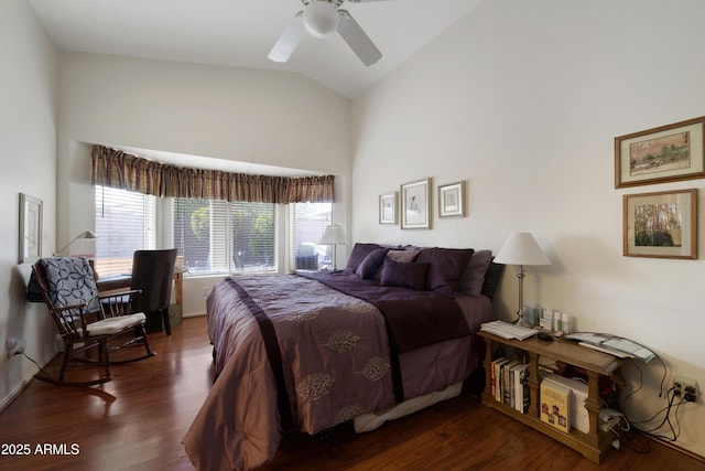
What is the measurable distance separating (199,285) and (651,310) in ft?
15.4

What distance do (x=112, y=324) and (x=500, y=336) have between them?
9.91 ft

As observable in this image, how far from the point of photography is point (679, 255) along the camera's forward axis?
61.9 inches

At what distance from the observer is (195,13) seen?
2.66 m

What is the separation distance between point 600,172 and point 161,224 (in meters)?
4.80

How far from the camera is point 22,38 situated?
2.26 m

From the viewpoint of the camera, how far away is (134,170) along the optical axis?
3562mm

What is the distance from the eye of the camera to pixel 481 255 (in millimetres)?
2438

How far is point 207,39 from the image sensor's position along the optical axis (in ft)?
10.1

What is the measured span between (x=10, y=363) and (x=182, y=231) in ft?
7.79

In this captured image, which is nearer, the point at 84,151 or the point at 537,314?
the point at 537,314

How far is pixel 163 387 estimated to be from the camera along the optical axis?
2.19m

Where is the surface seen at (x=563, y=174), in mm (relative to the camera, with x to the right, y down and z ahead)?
(1507, -433, 2066)

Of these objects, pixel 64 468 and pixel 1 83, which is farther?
pixel 1 83

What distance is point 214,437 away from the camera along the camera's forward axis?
4.20 feet

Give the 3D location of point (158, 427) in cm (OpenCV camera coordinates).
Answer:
(-117, 115, 174)

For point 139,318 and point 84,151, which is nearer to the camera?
point 139,318

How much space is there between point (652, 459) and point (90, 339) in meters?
3.75

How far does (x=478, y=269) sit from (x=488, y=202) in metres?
0.63

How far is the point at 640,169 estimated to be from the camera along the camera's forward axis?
171cm

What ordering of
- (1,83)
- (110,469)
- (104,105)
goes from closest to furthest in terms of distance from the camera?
(110,469) < (1,83) < (104,105)

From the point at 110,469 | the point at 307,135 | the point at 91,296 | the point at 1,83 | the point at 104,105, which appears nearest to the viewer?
the point at 110,469

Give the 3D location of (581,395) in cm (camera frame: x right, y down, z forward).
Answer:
(127, 89, 161)
